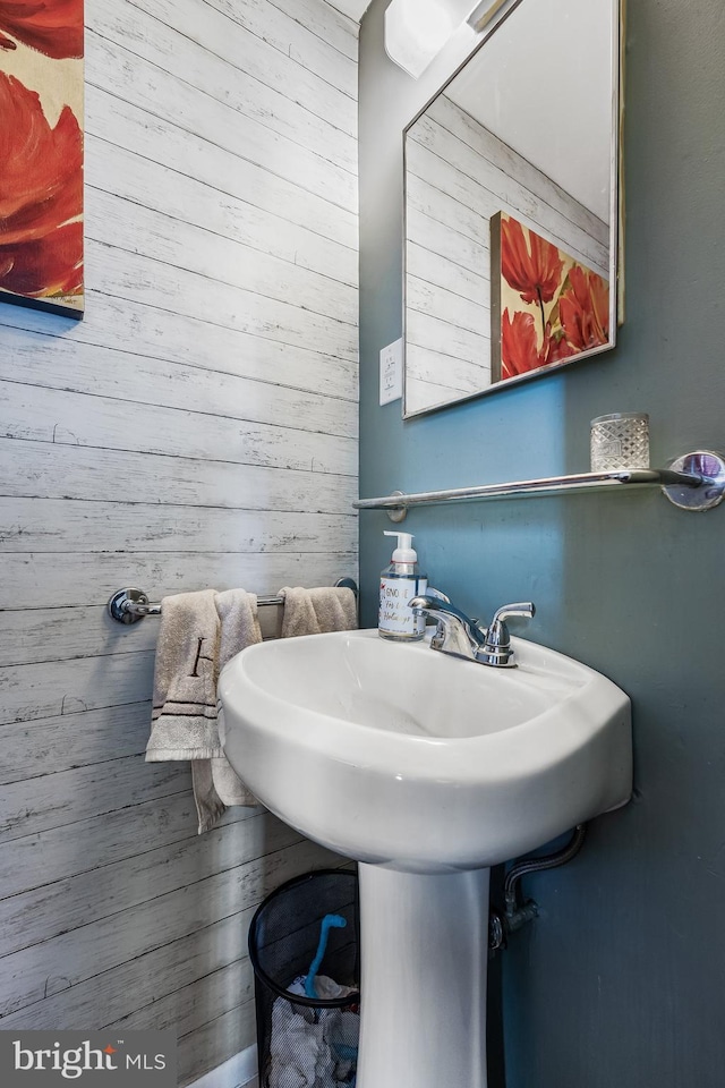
Q: Which object is bigger overall: the folded white towel @ (196, 691) or the soap dispenser bottle @ (401, 593)?
A: folded white towel
Q: I'd like to know the width of the soap dispenser bottle @ (401, 593). Measure in inches. No need to be exact. Number only.
A: 3
Q: What is the distance between the soap dispenser bottle @ (401, 593) and the folded white towel @ (196, 691), measured point to point, in inches? No need to be exact. Number only.
A: 16
